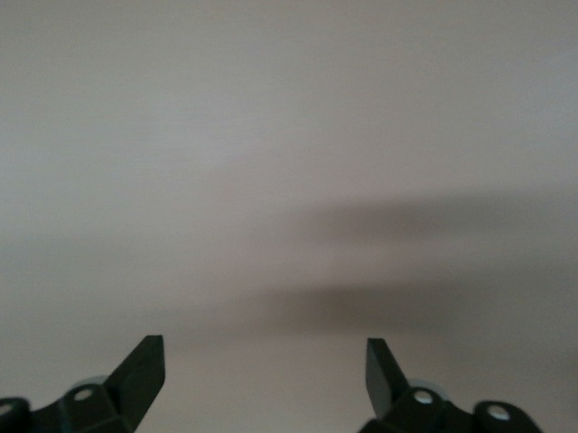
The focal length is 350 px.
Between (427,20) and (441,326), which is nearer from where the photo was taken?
(427,20)

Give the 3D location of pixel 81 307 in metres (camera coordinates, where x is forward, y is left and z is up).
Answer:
(0.292, 0.176, -0.075)

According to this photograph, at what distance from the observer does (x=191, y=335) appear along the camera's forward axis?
28.7 cm

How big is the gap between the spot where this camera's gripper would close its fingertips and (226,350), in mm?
139

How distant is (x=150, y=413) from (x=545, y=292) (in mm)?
336

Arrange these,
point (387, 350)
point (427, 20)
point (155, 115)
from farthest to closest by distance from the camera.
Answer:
point (155, 115), point (427, 20), point (387, 350)

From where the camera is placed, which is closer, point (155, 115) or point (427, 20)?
point (427, 20)

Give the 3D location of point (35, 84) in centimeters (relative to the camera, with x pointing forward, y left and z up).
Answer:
(26.9, 19.9, 10.4)

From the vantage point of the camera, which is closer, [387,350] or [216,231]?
[387,350]

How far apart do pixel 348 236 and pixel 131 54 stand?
0.21m

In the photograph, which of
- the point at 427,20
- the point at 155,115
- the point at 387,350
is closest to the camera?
the point at 387,350

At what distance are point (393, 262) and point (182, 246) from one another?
0.540 ft

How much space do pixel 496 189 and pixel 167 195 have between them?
0.812ft

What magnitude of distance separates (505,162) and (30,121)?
14.30 inches

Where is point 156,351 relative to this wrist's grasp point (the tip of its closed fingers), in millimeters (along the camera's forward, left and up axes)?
(-22, 44, 5)

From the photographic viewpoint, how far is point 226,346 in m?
0.29

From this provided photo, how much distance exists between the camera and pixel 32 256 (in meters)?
0.29

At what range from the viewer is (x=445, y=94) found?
9.72 inches

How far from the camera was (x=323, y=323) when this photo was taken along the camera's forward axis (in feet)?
0.91

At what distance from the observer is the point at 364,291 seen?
0.27m

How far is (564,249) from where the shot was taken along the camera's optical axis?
257mm

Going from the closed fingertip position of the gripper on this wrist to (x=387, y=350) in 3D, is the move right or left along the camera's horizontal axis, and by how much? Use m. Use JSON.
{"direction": "right", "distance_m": 0.048}

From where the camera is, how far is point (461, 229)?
260mm

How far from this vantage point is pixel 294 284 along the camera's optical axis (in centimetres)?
27.4

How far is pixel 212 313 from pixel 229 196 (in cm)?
9.7

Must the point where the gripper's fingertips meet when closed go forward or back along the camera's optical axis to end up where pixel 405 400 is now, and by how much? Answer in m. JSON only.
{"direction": "back", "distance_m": 0.061}

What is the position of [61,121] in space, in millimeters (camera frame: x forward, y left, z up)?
(271, 180, 76)
